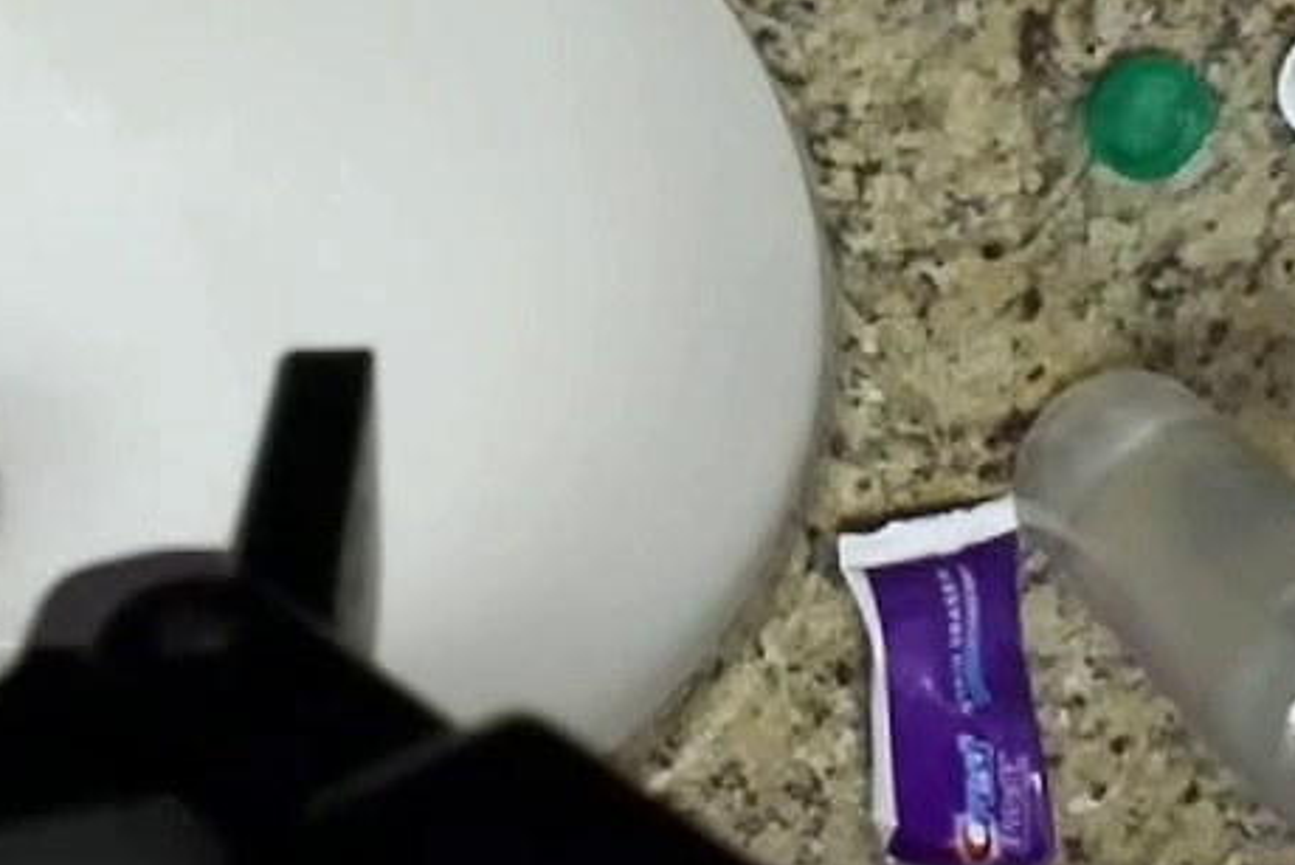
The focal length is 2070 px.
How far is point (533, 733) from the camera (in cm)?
9.9
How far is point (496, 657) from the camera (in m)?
0.573
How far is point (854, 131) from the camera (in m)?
0.503
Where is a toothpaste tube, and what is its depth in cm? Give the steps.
Position in the image: (961, 801)
Edge pixels: (870, 704), (1028, 682)
Size in the image = √((1028 - 870)² + (704 - 682)²) = 160 px
Real size ≈ 4.5 cm
Depth = focal length · real size / size in the image = 2070 · 4.5 / 160 = 58.2 cm
